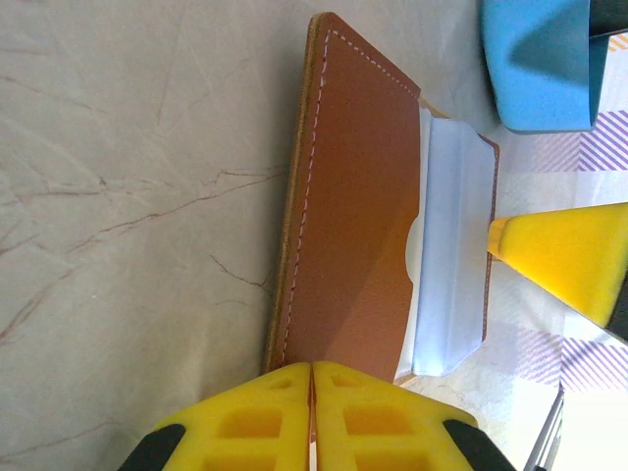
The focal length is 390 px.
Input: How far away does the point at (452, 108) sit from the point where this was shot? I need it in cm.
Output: 16.8
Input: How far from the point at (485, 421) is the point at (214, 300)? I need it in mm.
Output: 245
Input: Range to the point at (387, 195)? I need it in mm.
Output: 111
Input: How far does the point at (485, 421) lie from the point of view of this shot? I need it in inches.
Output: 9.9
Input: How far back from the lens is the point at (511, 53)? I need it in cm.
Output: 17.7
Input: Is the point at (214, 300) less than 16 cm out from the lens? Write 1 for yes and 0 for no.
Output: 1
